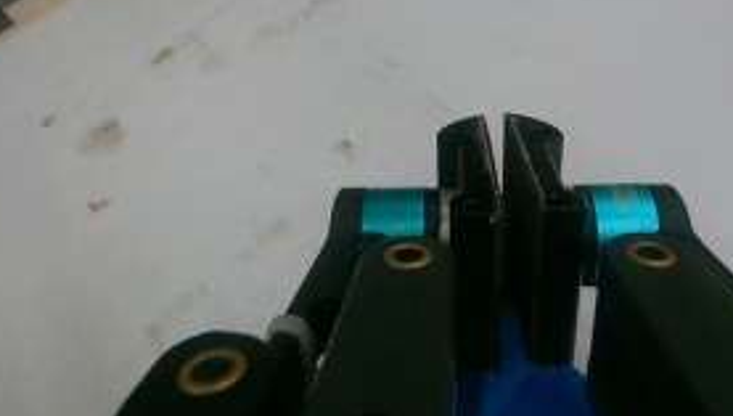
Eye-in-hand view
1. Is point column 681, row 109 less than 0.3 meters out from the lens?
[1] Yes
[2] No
1
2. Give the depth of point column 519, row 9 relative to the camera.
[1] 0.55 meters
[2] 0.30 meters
2
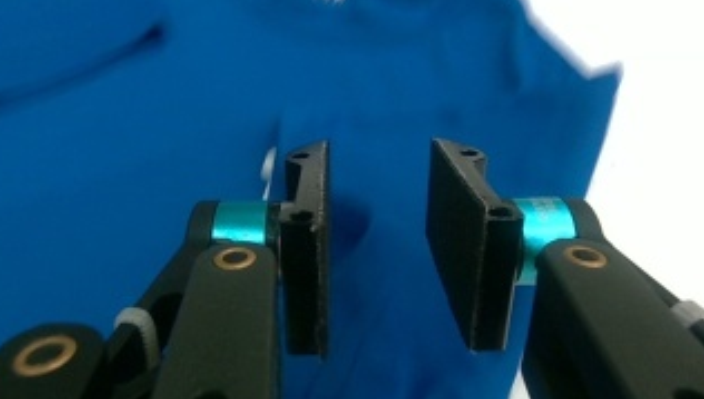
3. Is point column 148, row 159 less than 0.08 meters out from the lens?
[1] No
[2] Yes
1
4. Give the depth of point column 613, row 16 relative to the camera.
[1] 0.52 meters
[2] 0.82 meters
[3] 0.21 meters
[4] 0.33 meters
3
